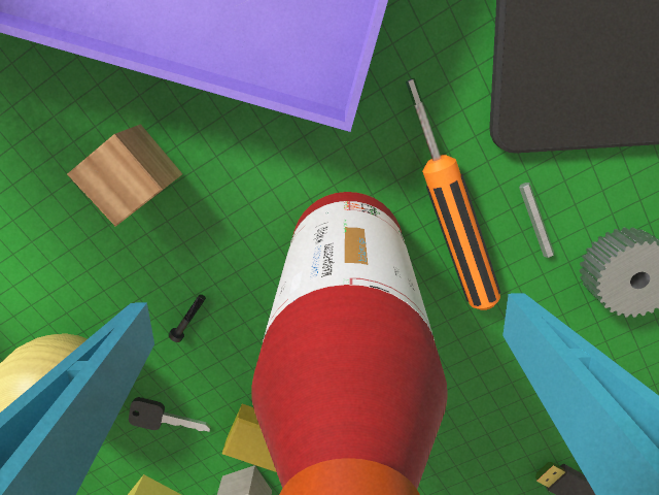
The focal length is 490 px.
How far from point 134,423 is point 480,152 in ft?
0.77

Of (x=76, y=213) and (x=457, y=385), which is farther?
(x=457, y=385)

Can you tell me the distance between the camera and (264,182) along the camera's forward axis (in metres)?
0.22

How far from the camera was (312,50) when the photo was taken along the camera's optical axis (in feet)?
0.65

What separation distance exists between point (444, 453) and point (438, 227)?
5.43 inches

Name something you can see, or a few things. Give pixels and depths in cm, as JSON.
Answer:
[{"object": "screwdriver", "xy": [456, 218], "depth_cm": 21.0}, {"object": "plug", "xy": [563, 480], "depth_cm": 27.5}, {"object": "key", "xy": [158, 416], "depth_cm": 27.2}, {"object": "block", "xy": [125, 173], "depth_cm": 19.5}, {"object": "bolt", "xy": [185, 321], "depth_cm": 24.5}, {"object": "gear", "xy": [618, 268], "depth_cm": 21.4}]

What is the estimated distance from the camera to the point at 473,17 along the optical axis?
0.19 metres

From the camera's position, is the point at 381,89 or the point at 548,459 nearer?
the point at 381,89

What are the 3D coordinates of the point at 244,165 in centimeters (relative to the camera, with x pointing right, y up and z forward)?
(-3.8, 3.7, 22.0)

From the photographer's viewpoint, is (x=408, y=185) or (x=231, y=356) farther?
(x=231, y=356)

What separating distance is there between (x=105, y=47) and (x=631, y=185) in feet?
0.74

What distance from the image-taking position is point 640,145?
0.694 ft

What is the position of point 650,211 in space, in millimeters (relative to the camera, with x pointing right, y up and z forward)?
(146, 16, 222)

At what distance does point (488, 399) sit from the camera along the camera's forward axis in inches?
10.42

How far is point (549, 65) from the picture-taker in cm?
19.3

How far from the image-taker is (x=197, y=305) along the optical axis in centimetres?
24.2

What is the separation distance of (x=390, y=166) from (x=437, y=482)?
0.19m

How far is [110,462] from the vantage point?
29.1 cm
